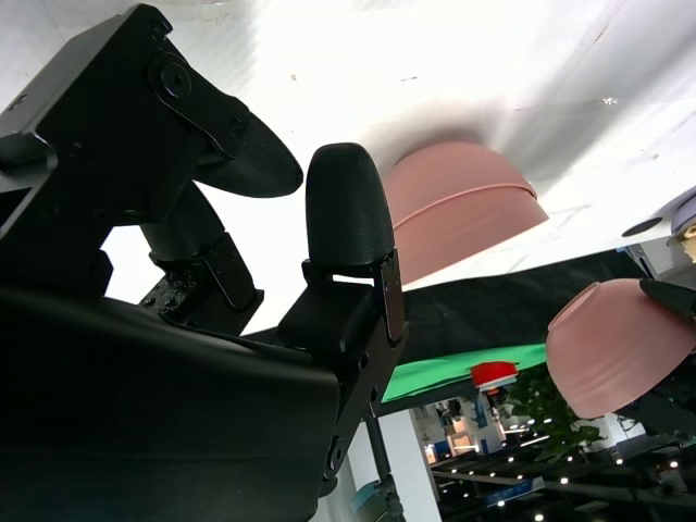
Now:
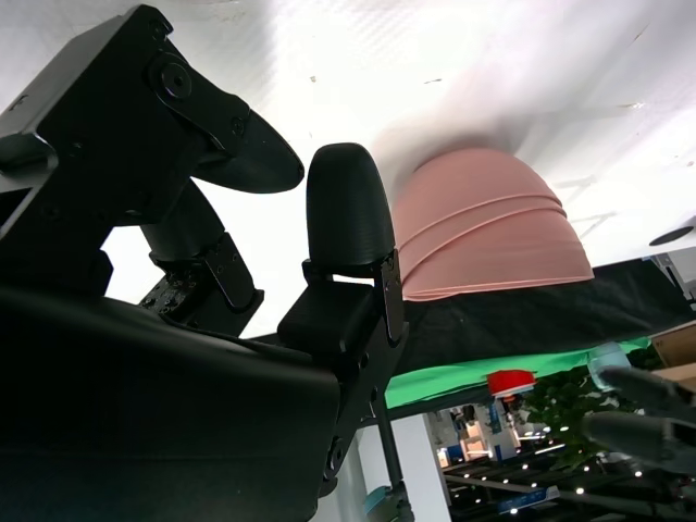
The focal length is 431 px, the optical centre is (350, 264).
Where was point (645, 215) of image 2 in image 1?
[617, 207]
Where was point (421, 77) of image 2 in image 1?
[398, 75]
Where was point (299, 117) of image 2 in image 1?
[282, 115]
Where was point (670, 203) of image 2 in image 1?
[639, 195]
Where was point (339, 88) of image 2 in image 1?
[320, 86]
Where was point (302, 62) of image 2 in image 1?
[284, 61]
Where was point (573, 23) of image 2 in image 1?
[540, 22]
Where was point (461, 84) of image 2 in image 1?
[437, 81]
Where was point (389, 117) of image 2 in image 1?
[369, 114]
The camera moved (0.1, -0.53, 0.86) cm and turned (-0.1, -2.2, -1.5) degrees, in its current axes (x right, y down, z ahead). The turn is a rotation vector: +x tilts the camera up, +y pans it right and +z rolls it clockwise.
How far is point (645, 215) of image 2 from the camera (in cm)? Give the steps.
Same point in image 1: (617, 207)
Lens distortion: small
Without the rotation = (617, 207) rotated by (0.1, 2.2, 1.5) degrees = (642, 212)
Disparity in x = 642 - 645 = -3 px, too small to triangulate
Depth by eye: about 56.9 cm
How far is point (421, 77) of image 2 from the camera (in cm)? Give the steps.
Same point in image 1: (398, 75)
Lens distortion: small
Without the rotation = (398, 75) rotated by (0.1, 2.2, 1.5) degrees = (420, 75)
Disparity in y = 75 - 77 = -2 px, too small to triangulate
Depth by eye: about 24.9 cm
